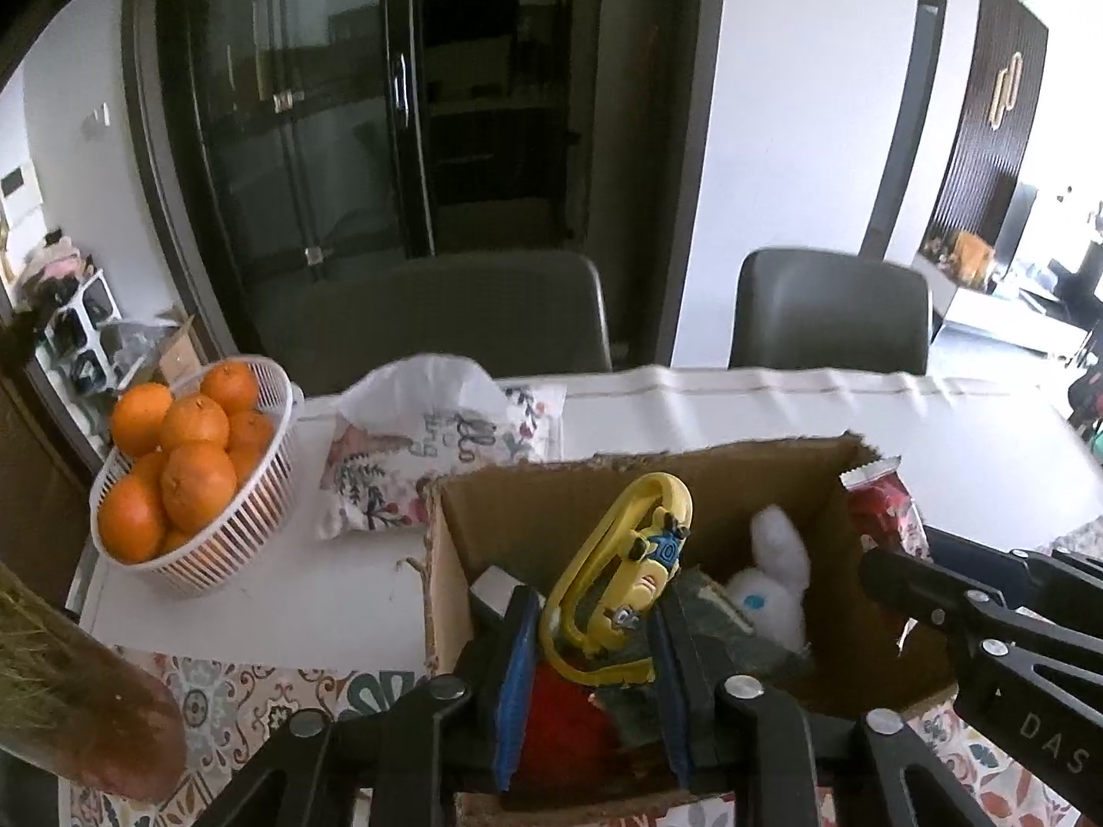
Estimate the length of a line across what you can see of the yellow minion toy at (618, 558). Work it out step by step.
Actual span ≈ 5.5 cm
Opposite edges: (587, 686), (639, 477)
Apparent span = √((639 - 587)² + (686 - 477)²) = 215 px
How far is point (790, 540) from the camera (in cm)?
24.8
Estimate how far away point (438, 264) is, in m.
0.428
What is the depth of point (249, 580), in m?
0.319
